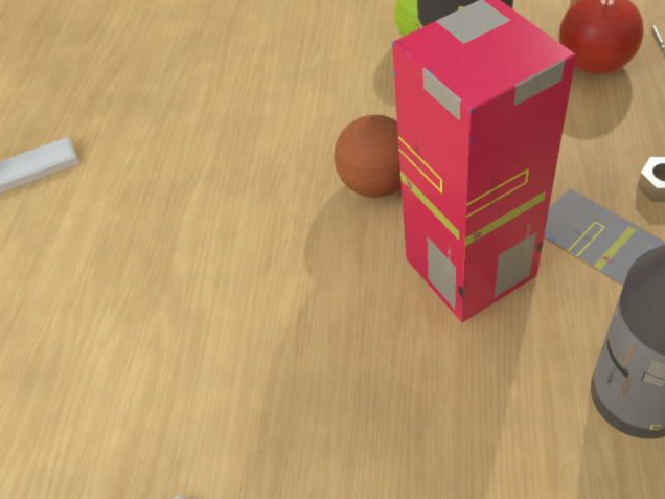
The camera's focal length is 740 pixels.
Please identify which of the ball @ (369, 156) and the box @ (478, 149) is nearest the camera.
box
The surface at (99, 93) — depth? Measure in inches. Digits only.
28.8
Can you tell me whether the surface at (384, 51) or the surface at (433, 179) is closer to the camera?
surface at (433, 179)
From this vantage point, how far off is the surface at (471, 209)? Measure in inches. Digits only.
16.9
How far is the surface at (594, 369) from me, looking through this camera? Measure in inches. Digits only.
19.0
